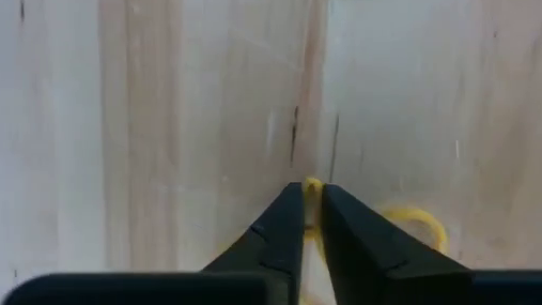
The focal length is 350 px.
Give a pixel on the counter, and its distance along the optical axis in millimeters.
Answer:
(159, 79), 97 millimeters

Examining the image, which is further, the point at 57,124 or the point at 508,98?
the point at 57,124

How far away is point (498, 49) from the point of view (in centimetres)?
8.1

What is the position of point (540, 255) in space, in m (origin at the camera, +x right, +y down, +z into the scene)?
(0.072, 0.027, 0.089)

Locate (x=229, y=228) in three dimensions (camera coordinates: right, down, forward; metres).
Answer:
(-0.012, 0.022, 0.103)

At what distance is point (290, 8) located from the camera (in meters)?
0.088

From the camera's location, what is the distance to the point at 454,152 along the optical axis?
8.8 centimetres

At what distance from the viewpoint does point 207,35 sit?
0.093m

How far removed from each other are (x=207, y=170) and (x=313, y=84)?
1.51 inches

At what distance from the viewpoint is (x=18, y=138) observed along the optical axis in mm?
109

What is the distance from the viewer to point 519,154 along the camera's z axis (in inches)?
3.36

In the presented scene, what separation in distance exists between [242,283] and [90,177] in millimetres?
89

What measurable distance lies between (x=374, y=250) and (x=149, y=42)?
0.078 m

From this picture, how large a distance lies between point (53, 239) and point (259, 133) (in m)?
0.076

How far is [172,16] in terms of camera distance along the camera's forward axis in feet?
0.306

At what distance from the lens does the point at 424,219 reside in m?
0.093

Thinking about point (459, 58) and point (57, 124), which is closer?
point (459, 58)
